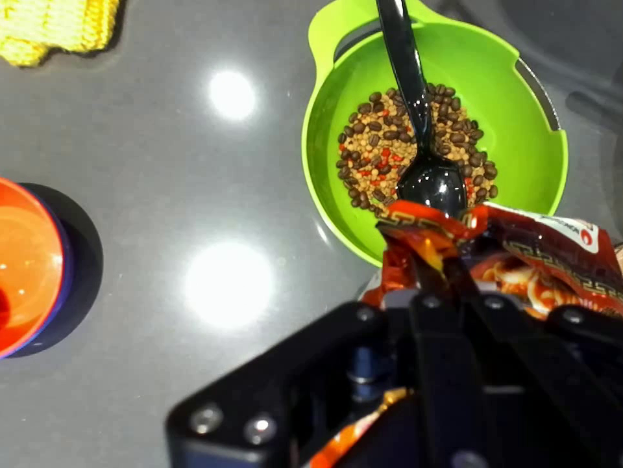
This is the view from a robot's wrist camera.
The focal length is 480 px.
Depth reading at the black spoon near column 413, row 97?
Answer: about 34.3 centimeters
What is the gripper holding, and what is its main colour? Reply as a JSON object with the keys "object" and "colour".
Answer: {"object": "food packet", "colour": "red"}
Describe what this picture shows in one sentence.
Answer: A black gripper holds a shiny red food packet beside a green bowl containing a black spoon and a mix of dark and tan pieces, with an orange bowl and a yellow knitted item also on the grey surface.
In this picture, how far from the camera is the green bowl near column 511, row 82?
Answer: about 34.7 centimeters
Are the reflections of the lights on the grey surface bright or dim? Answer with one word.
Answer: Bright
